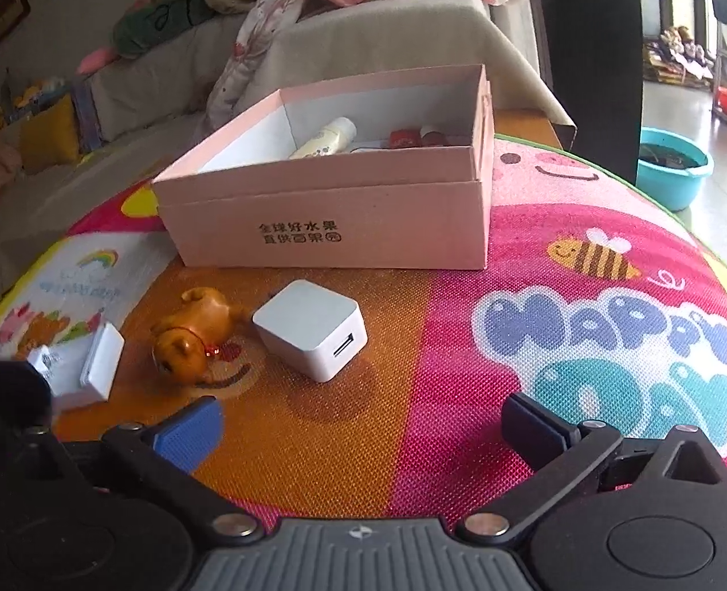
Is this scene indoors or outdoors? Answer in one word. Indoors
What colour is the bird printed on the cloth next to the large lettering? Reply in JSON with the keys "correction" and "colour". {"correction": "The printed creature is a bee, not a bird", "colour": "yellow and brown"}
What is the depth value of the white charger cube near (312, 330)? Roughly is fine. Approximately 18 cm.
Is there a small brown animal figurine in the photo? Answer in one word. Yes
What is the true 3D distance from the brown toy dog near (192, 339) to the surface at (400, 508)? Roughly is fine. Approximately 12 cm.
